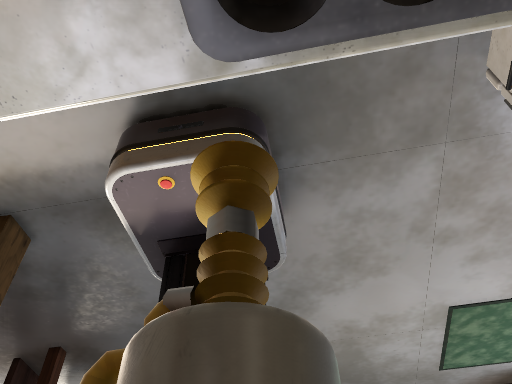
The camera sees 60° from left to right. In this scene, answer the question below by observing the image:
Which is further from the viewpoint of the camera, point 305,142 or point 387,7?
point 305,142

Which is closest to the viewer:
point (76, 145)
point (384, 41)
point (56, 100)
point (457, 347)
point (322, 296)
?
point (384, 41)

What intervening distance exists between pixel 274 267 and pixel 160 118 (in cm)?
62.3

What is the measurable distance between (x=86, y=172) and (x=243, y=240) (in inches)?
60.93

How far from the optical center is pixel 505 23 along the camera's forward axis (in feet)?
0.975

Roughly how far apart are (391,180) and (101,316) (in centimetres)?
149.9

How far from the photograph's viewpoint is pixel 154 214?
1322 millimetres

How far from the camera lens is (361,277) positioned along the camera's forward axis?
1971 millimetres

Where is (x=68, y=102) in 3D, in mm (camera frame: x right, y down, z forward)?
(-140, -67, 329)

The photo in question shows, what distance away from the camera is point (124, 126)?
1.405 metres

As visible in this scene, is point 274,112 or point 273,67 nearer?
point 273,67

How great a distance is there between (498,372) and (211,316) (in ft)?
10.298

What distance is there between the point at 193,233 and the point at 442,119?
34.53 inches

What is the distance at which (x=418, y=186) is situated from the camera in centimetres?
160.9

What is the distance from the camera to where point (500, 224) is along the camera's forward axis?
1758 mm

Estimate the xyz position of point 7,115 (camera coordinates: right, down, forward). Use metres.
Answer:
(-0.190, -0.058, 0.335)

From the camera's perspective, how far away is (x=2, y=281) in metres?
1.552

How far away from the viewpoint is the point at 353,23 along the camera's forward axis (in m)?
0.262

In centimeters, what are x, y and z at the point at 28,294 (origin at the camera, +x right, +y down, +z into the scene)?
(-103.4, 46.6, 199.7)

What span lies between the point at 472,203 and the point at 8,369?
253.6cm

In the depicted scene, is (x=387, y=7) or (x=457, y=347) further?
(x=457, y=347)

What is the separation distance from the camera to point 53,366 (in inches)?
87.59

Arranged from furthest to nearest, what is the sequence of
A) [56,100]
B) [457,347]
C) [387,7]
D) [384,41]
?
[457,347] > [56,100] > [384,41] > [387,7]
